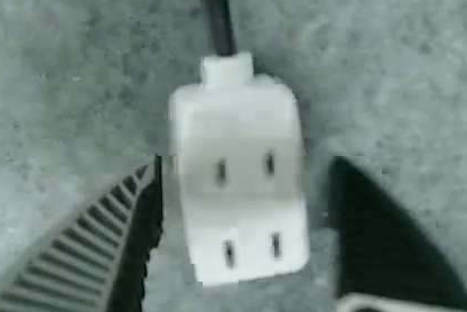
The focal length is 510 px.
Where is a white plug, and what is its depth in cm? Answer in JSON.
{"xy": [236, 145], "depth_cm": 12.2}
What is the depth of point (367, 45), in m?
0.126
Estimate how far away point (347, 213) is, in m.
0.105
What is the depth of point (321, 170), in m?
0.138
